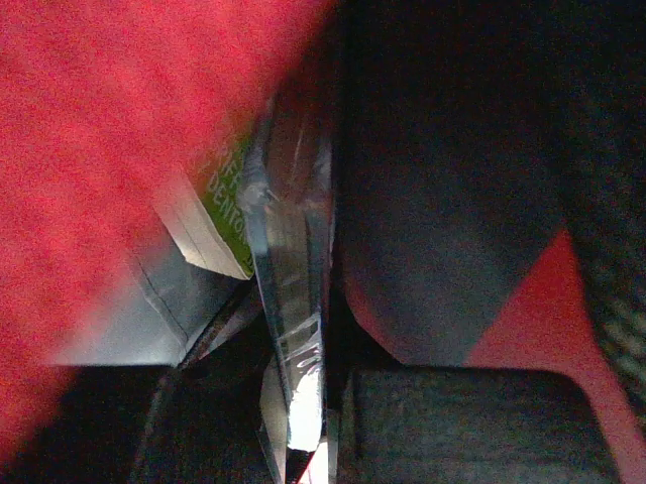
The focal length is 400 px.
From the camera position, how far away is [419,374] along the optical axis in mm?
33

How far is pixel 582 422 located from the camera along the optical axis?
0.100 feet

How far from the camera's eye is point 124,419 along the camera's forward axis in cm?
3.2

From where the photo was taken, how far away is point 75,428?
0.099 feet

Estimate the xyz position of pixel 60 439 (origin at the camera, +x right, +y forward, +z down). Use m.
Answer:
(-0.020, 0.030, 0.015)

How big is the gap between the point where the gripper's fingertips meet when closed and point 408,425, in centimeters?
12.0

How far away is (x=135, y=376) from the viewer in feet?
0.11

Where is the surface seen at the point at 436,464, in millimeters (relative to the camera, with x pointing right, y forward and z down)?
(8, 29, 16)

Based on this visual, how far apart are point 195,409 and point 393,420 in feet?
0.08

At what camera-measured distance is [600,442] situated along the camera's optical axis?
30 mm

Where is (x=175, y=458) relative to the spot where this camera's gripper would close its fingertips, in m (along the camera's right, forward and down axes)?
(-0.009, -0.107, 0.004)

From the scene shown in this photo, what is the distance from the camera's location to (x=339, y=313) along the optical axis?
11.6 cm

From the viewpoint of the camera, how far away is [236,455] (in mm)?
62

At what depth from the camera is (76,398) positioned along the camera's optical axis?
3.2cm

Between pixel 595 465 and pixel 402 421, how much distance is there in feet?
0.05

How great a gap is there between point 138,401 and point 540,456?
0.03 meters

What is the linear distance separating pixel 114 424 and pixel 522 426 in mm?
32

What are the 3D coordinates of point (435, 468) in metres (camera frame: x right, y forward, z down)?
(0.008, 0.029, 0.016)
